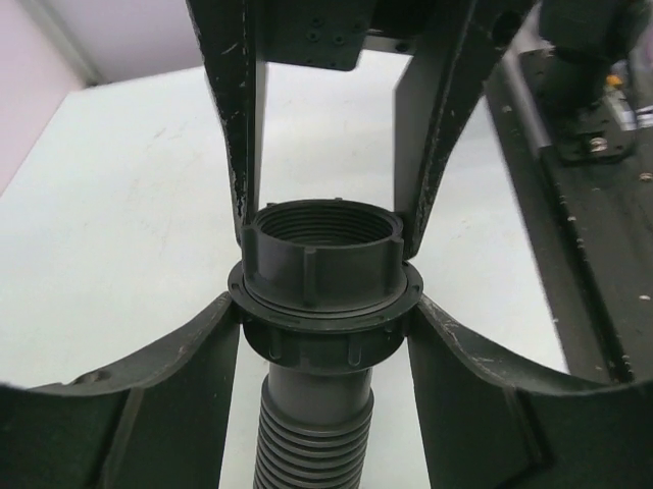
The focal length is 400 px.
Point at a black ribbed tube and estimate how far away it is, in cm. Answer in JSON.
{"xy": [311, 435], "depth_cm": 14.0}
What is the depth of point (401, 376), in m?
0.330
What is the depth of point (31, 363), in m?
0.411
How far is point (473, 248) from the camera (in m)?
0.384
